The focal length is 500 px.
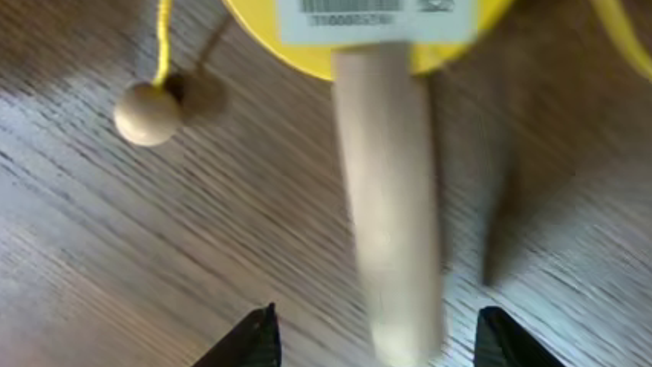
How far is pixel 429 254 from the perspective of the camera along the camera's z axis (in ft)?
0.287

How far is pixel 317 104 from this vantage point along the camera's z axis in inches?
3.78

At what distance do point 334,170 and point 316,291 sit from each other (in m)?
0.032

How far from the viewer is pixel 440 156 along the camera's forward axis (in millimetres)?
92

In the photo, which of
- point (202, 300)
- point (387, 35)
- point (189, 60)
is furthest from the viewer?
point (202, 300)

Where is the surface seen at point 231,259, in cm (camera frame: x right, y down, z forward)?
(-2.2, 1.8, 12.1)

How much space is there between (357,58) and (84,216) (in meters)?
0.088

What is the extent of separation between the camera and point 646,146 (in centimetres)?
8.0

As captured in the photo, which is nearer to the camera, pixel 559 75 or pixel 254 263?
pixel 559 75

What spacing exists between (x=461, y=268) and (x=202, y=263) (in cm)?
6.2

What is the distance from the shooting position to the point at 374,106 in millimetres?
78

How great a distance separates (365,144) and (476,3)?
28mm

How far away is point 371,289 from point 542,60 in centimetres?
5.1

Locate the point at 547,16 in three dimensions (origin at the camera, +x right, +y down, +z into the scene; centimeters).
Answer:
(3.6, -2.7, 7.6)

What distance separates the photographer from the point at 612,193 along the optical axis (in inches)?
3.35

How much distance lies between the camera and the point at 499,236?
3.78 inches

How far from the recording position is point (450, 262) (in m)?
0.102

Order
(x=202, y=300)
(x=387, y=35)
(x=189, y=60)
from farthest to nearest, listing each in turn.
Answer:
(x=202, y=300), (x=189, y=60), (x=387, y=35)

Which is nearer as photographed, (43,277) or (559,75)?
(559,75)

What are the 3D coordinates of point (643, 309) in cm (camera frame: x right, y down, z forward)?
(6.3, 2.5, 9.3)

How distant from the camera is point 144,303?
5.39 inches

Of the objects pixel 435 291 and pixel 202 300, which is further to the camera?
pixel 202 300

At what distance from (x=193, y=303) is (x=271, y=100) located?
0.201 feet
